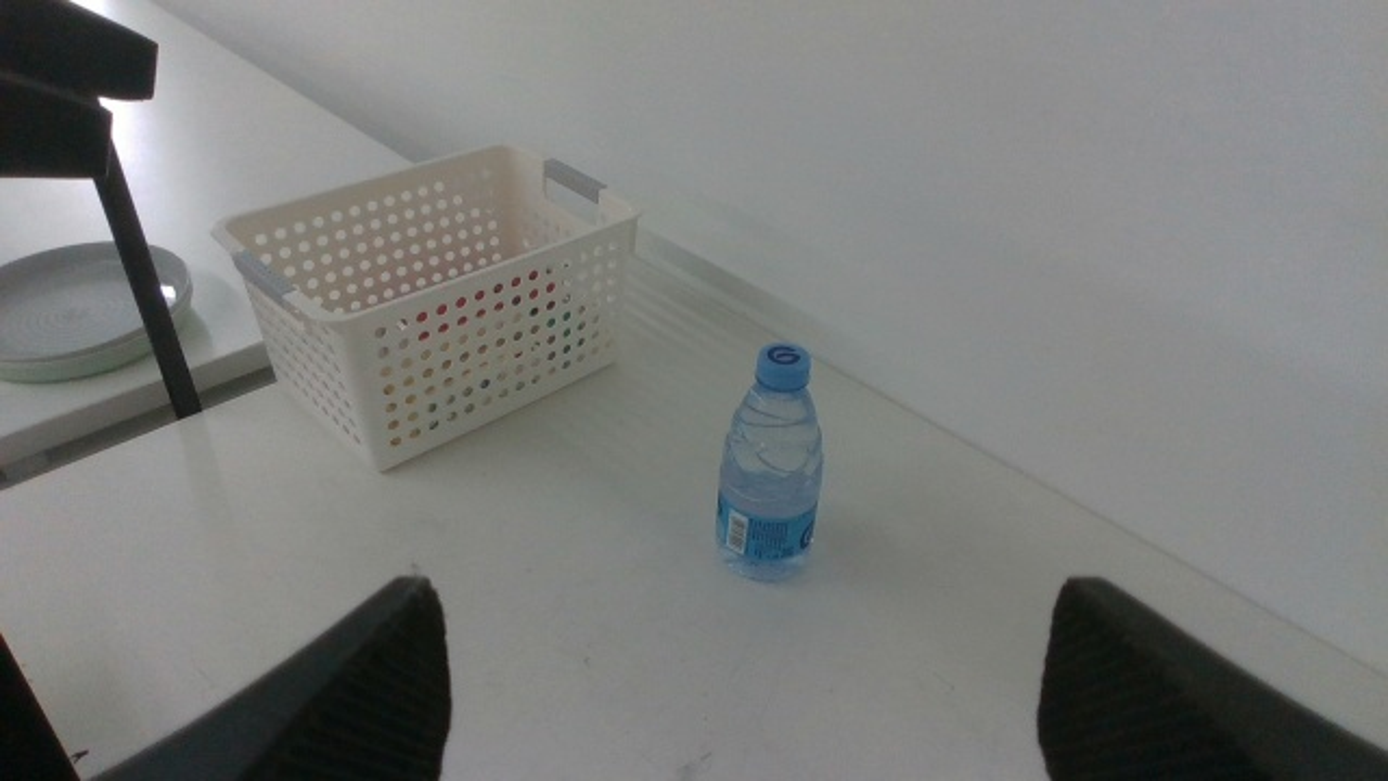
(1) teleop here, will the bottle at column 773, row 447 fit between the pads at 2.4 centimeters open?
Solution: No.
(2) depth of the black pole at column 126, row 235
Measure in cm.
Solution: About 64.7 centimeters.
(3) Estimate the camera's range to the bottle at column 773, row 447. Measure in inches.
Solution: About 22.7 inches.
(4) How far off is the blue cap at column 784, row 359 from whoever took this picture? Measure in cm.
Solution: About 56.3 centimeters.
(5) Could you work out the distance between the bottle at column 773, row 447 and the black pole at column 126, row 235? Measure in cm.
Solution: About 44.6 centimeters.
